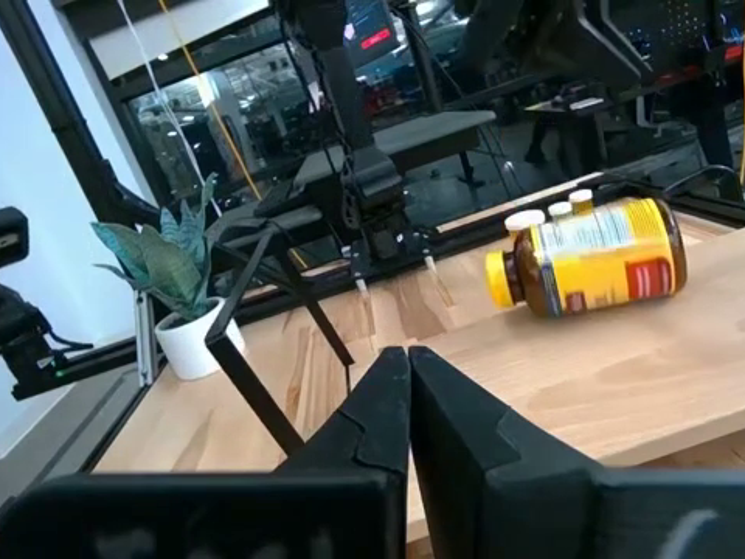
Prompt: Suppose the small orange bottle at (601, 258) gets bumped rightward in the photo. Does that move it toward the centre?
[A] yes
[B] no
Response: [B]

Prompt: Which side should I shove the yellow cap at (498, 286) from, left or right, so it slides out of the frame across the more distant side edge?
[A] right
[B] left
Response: [A]

